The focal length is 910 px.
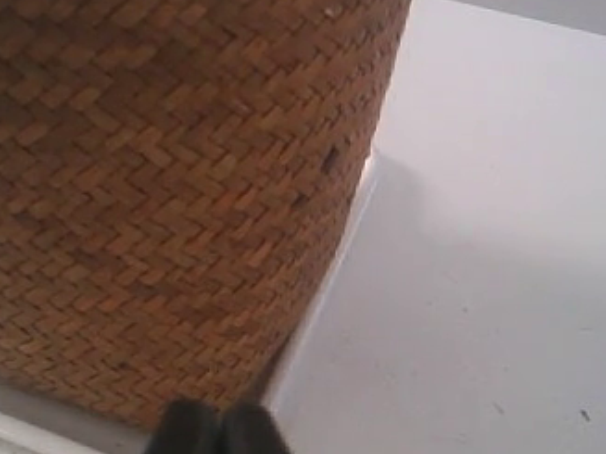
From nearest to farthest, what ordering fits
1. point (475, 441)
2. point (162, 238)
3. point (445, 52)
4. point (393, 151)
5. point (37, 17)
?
point (37, 17)
point (162, 238)
point (475, 441)
point (393, 151)
point (445, 52)

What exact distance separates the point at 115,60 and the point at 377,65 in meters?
0.091

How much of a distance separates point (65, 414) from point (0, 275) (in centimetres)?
7.4

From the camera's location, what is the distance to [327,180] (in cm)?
28.3

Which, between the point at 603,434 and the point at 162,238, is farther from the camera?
the point at 603,434

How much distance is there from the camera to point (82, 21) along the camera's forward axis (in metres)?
0.204

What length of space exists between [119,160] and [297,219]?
0.223 feet

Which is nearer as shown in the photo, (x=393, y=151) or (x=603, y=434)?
(x=603, y=434)

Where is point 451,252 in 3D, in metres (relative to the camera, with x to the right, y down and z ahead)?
(0.069, 0.012, 0.437)

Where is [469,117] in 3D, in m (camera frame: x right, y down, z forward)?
(0.098, -0.065, 0.553)

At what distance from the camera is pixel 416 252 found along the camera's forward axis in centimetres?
43.3

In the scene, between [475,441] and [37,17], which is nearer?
[37,17]

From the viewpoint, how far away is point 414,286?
41.2 cm

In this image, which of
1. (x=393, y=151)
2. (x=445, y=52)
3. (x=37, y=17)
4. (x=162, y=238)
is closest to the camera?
(x=37, y=17)

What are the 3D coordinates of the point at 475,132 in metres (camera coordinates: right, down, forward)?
(0.099, -0.055, 0.539)

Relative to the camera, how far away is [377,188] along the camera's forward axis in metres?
0.473

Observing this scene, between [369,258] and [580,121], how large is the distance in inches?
8.54

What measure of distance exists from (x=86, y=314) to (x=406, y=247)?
199 mm

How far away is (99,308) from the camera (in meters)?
0.270

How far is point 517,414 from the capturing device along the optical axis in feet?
1.174

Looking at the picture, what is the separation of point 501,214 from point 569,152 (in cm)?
9.0

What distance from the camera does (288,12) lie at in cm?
22.2

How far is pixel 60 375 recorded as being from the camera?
296 millimetres
